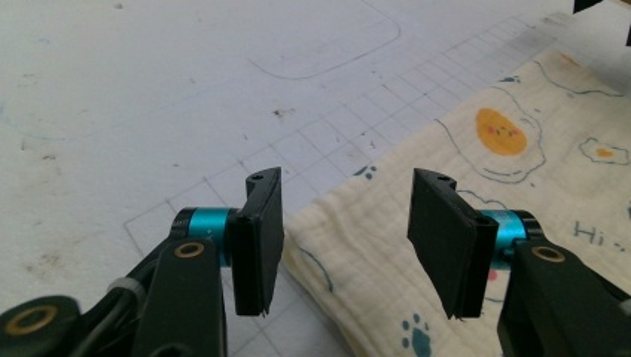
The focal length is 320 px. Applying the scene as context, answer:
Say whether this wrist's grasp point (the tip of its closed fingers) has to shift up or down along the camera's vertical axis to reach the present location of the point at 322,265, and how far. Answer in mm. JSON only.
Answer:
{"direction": "down", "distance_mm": 28}

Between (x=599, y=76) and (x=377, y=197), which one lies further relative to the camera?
(x=599, y=76)

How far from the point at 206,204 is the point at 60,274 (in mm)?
59

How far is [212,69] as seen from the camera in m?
0.21

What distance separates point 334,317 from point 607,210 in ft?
0.58

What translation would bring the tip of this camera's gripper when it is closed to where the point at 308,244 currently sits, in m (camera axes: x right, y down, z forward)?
(-0.012, 0.020, 0.019)

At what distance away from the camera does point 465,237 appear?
0.07 meters

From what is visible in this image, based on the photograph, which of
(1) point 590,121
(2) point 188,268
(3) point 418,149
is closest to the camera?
(2) point 188,268

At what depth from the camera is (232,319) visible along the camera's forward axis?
0.401ft

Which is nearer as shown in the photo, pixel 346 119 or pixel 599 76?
pixel 346 119

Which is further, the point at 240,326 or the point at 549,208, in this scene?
the point at 549,208

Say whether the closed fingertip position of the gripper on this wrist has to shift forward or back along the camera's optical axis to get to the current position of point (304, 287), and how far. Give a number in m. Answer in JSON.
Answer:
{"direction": "forward", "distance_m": 0.019}

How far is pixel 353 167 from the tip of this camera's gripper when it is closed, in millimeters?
65

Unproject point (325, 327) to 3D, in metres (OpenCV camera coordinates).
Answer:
(0.004, 0.058, 0.125)

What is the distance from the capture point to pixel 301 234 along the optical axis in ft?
0.44

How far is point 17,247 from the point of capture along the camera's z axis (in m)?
0.12

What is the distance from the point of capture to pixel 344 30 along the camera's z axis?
26.3 cm

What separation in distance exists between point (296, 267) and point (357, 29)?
0.705ft

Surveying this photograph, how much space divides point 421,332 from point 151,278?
107mm

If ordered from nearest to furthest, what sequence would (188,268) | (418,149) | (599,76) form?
1. (188,268)
2. (418,149)
3. (599,76)

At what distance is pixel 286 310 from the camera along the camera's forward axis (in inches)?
5.01

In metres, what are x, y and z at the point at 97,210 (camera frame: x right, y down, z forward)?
(-0.095, 0.014, 0.139)

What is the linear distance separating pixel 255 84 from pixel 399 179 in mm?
109

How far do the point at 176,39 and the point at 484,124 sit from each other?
0.21 metres

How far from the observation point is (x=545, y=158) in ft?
0.67

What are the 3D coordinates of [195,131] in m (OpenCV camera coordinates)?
(-0.065, -0.025, 0.174)

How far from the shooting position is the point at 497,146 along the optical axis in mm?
198
